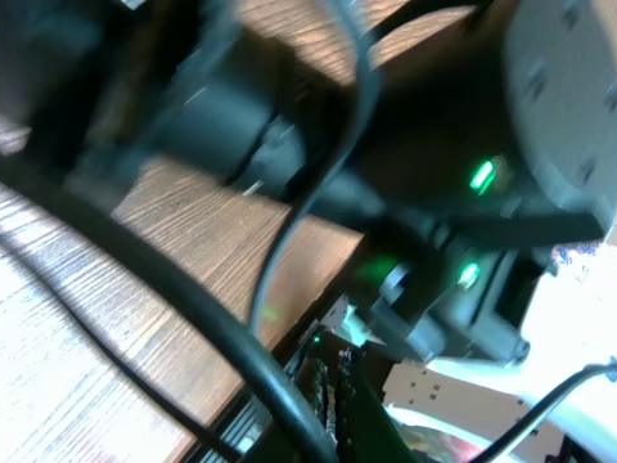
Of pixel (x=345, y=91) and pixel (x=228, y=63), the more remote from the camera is pixel (x=345, y=91).
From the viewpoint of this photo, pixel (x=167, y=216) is 30 cm away.
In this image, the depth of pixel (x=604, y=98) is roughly 11 cm.
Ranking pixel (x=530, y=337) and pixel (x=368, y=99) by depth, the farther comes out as pixel (x=530, y=337).
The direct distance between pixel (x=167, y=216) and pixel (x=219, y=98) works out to 20 cm.
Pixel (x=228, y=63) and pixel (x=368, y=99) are 4 cm apart.
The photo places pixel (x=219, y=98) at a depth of 12 cm.
